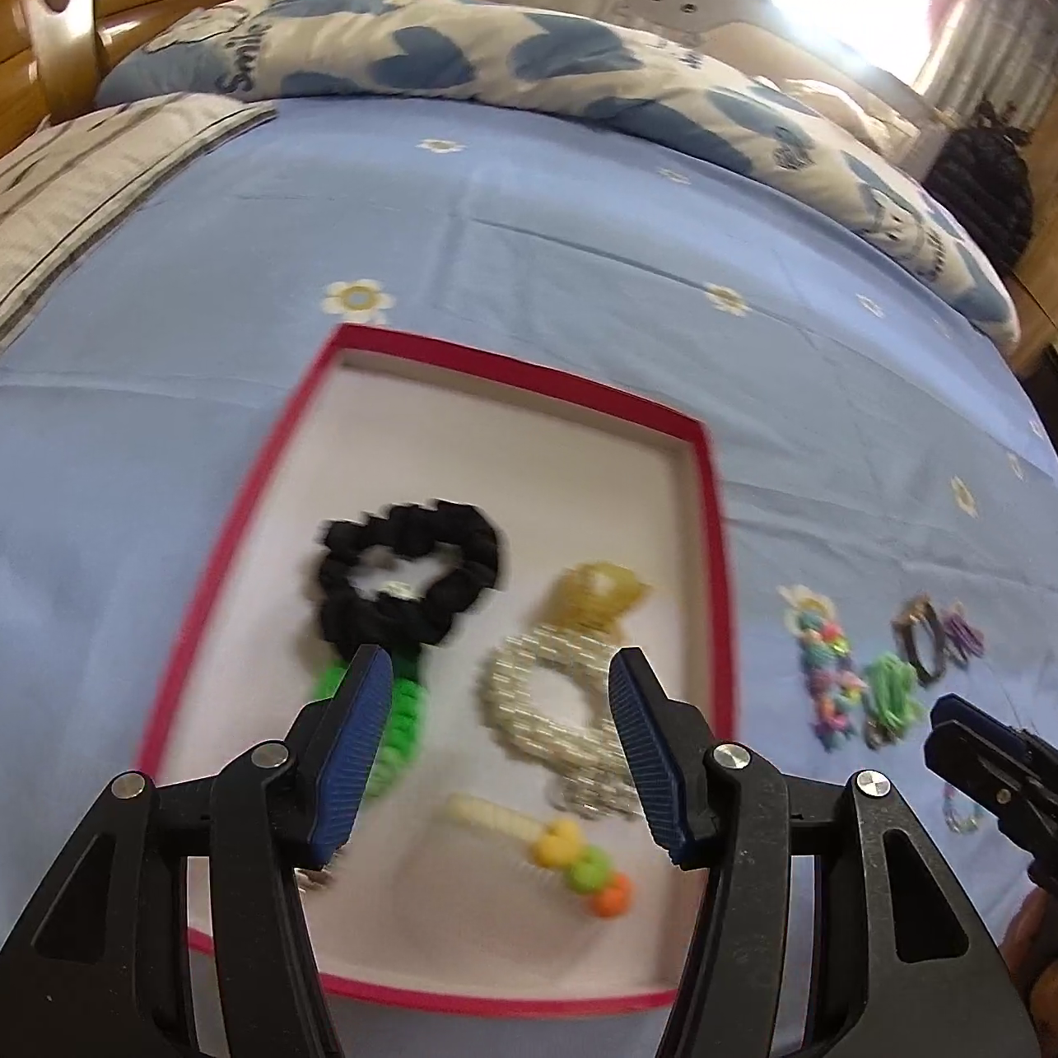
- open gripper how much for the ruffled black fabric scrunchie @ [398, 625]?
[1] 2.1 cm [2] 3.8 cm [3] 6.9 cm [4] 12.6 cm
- [3]
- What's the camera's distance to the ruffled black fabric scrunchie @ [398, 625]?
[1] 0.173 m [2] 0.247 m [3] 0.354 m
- [1]
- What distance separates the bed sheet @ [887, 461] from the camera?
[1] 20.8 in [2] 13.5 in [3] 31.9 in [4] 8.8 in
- [2]
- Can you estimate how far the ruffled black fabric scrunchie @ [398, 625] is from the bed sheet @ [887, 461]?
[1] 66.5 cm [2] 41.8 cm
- [2]
